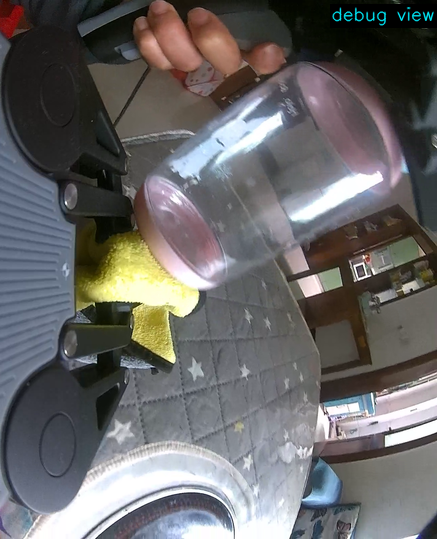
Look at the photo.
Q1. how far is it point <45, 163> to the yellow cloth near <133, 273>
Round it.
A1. 0.05 m

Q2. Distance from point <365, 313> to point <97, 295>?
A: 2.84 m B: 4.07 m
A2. A

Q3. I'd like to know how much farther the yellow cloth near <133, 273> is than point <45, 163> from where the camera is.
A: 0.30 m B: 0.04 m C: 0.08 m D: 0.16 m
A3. B

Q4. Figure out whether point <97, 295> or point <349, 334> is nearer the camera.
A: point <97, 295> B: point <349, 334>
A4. A

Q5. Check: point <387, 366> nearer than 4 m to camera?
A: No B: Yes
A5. B

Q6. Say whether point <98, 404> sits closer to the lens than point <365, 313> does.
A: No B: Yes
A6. B

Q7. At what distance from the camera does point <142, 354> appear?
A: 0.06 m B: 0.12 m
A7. B

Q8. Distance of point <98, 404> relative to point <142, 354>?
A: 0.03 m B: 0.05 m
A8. B

